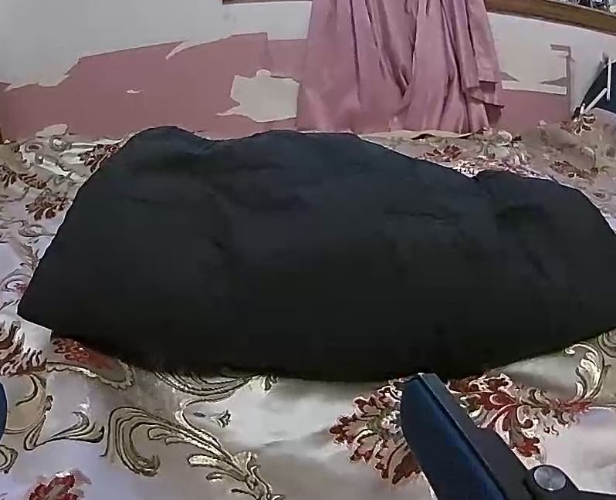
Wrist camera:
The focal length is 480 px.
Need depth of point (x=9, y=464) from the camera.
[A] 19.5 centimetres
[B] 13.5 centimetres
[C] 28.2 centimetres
A
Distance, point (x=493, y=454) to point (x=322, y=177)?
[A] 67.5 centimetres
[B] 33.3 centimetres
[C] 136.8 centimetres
B
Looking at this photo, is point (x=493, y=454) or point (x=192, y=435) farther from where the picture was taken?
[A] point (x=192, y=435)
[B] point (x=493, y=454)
A
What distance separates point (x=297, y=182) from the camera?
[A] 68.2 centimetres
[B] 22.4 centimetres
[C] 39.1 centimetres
C
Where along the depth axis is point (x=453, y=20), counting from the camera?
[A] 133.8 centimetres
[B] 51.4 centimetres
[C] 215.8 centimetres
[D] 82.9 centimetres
A
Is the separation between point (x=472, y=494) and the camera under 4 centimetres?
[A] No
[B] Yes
A
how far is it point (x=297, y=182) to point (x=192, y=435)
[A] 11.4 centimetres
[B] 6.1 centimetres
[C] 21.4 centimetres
C
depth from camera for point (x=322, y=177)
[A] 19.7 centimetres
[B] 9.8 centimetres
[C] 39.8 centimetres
C
